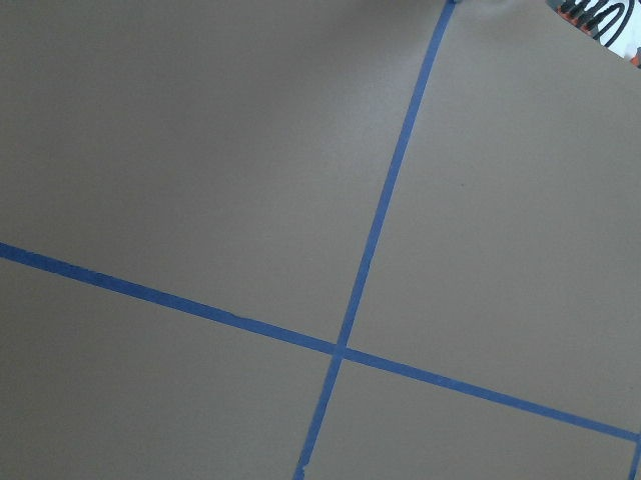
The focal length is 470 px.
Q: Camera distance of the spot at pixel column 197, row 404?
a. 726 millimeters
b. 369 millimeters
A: b.
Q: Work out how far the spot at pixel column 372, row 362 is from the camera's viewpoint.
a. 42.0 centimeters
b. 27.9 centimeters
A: a.
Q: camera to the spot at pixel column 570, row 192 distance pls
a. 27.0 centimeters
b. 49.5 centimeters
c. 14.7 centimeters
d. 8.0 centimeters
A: b.
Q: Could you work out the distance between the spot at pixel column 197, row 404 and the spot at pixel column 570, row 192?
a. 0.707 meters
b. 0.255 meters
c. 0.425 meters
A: c.
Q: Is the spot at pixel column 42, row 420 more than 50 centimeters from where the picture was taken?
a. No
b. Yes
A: a.
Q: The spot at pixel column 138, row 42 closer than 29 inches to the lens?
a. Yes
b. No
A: a.
